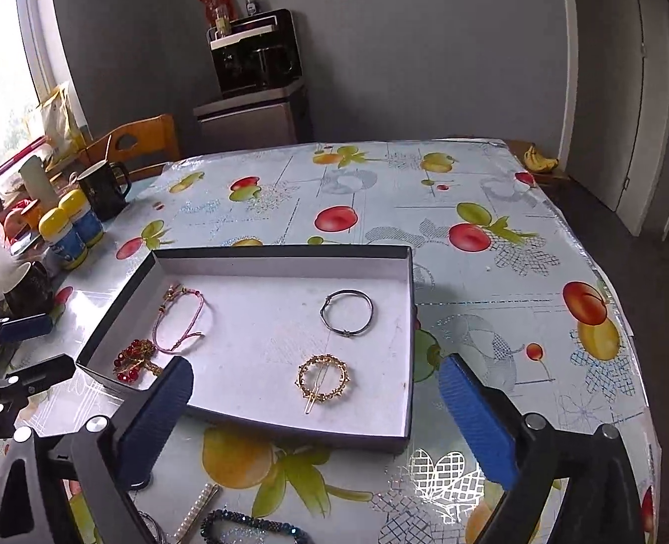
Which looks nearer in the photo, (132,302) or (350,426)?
(350,426)

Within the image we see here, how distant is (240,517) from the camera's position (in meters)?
0.144

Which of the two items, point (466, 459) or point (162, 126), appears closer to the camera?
point (466, 459)

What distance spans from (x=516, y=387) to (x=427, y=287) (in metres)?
0.127

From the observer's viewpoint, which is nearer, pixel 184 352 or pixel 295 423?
pixel 295 423

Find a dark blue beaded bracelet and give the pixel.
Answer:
(255, 539)

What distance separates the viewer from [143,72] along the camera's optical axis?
0.988m

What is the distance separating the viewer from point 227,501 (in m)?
0.156

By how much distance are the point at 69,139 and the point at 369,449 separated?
120.7 cm

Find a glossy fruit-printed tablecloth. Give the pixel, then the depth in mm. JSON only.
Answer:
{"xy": [491, 188], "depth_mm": 406}

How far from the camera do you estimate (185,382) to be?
96 millimetres

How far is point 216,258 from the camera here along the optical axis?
0.309m

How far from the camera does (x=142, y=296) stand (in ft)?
0.987

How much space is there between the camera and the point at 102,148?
0.688 meters

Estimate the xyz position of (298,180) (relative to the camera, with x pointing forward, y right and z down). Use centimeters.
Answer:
(48.0, -5.7, -14.8)

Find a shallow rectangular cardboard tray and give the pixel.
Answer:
[409, 307]

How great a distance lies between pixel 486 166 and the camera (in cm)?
46.2

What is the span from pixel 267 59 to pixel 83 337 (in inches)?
46.61

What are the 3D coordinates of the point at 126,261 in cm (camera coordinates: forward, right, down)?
(38.4, -31.2, -1.6)

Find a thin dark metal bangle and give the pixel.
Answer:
(347,312)

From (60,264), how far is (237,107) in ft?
2.886

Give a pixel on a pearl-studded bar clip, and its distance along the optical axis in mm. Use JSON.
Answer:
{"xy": [195, 516], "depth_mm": 143}
